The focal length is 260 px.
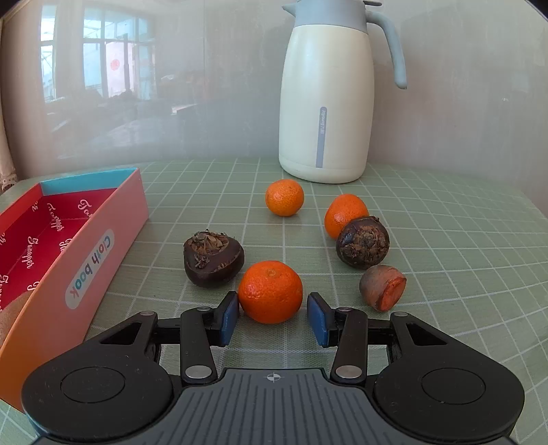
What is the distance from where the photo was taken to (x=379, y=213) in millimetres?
273

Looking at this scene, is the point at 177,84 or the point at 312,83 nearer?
the point at 312,83

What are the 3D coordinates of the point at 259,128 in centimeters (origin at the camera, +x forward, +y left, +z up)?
(41.3, 2.4, 18.7)

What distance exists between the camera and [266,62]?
35.0 cm

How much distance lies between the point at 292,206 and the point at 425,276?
0.463ft

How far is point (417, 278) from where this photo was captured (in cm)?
19.0

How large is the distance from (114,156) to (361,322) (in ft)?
1.784

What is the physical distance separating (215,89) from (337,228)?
332mm

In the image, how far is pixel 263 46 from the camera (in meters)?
0.333

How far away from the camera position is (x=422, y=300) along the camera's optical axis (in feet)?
0.560

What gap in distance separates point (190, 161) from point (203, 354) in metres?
0.393

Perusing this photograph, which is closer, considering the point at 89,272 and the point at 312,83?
the point at 89,272

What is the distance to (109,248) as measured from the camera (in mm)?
177

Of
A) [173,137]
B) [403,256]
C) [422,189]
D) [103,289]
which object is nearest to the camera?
[103,289]

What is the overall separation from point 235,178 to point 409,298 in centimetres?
26.5

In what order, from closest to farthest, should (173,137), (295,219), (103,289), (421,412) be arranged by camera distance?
(421,412), (103,289), (295,219), (173,137)

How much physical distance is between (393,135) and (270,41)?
0.888 feet

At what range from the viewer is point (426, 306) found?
16.5cm

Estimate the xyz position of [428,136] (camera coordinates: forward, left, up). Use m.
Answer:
(0.395, -0.295, 0.191)

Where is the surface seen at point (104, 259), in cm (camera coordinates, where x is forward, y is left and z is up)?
(16.9, 13.2, -1.8)

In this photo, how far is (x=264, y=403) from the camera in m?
0.050

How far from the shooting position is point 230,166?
1.252 feet

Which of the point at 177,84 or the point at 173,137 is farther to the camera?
the point at 173,137
